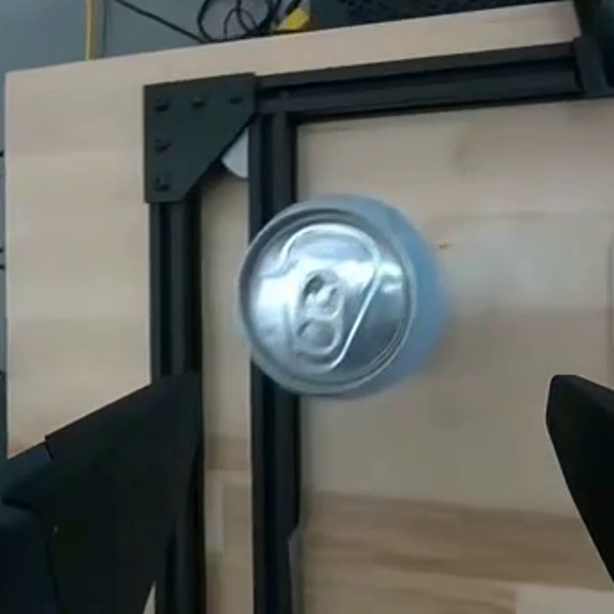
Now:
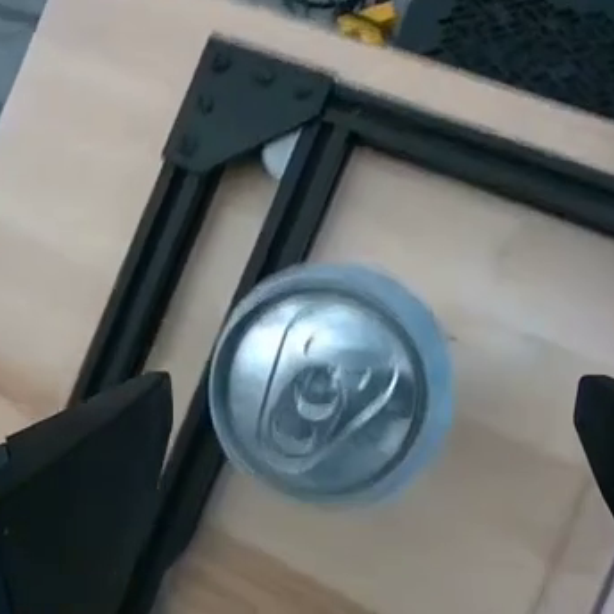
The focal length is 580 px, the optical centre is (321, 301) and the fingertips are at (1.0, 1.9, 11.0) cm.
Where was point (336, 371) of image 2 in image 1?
[330, 275]
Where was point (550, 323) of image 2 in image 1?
[522, 196]
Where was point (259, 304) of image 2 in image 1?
[252, 253]
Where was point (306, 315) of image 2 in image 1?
[293, 245]
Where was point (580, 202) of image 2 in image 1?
[501, 83]
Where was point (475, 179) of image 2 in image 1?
[408, 105]
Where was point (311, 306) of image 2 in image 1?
[294, 236]
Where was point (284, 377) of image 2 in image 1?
[296, 299]
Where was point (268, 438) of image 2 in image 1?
[301, 352]
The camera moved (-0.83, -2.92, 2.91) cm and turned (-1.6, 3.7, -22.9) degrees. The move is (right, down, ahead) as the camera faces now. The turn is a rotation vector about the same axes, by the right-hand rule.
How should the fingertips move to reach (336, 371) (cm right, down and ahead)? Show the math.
Same point in image 1: (330, 275)
Lens distortion: small
Corrected for the turn = (330, 275) rotated by (1.6, -3.7, 22.9) degrees = (306, 257)
Parallax in y = 257 - 371 = -114 px
Pixels from centre = 257 - 301 = -44 px
Depth = (focal length * move down - pixels from centre * move ahead) / parallax = (580 * (-2.92) - (-44) * 2.91) / (-114) = (-1693.6 - (-128.04)) / (-114) = -1565.56 / (-114) = 13.7 cm
Right of the camera = (x - centre x) * depth / focal length = (336 - 321) * 13.7 / 580 = 0.4 cm
Down from the camera = (y - centre y) * depth / focal length = (371 - 301) * 13.7 / 580 = 1.7 cm
From the fingertips = (right, down, depth) - fingertips = (0.4, 1.7, 13.7) - (1.0, 1.9, 11.0) = (-0.6, -0.2, 2.7) cm
Would closing now pinch that exact spot? no
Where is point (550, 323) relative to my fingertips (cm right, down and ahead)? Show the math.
Same point in image 1: (522, 196)
Lens distortion: small
Corrected for the turn = (522, 196) rotated by (1.6, -3.7, 22.9) degrees = (510, 260)
Parallax in y = 260 - 323 = -63 px
Pixels from centre = 260 - 301 = -41 px
Depth = (focal length * move down - pixels from centre * move ahead) / parallax = (580 * (-2.92) - (-41) * 2.91) / (-63) = (-1693.6 - (-119.31)) / (-63) = -1574.29 / (-63) = 25.0 cm
Right of the camera = (x - centre x) * depth / focal length = (550 - 321) * 25.0 / 580 = 9.9 cm
Down from the camera = (y - centre y) * depth / focal length = (323 - 301) * 25.0 / 580 = 0.9 cm
From the fingertips = (right, down, depth) - fingertips = (9.9, 0.9, 25.0) - (1.0, 1.9, 11.0) = (8.9, -1.0, 14.0) cm
Would closing now pinch that exact spot? no
